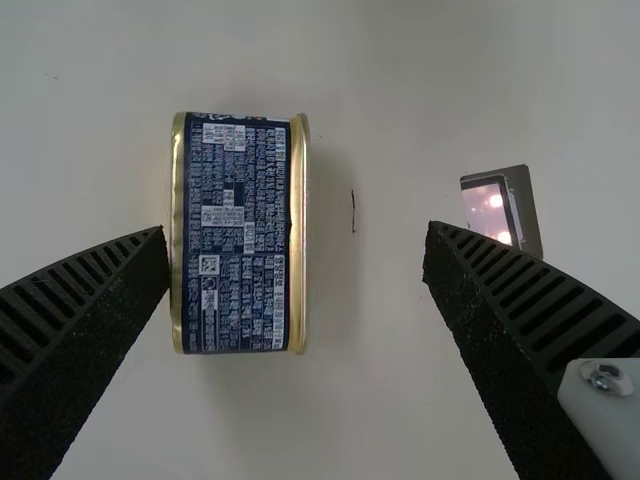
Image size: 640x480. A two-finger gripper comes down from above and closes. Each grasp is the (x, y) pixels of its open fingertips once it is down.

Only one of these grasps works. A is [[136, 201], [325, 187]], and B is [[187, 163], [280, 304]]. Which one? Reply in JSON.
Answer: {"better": "A", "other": "too_narrow"}

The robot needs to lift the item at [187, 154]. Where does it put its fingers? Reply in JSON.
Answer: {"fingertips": [[145, 235], [316, 236]]}

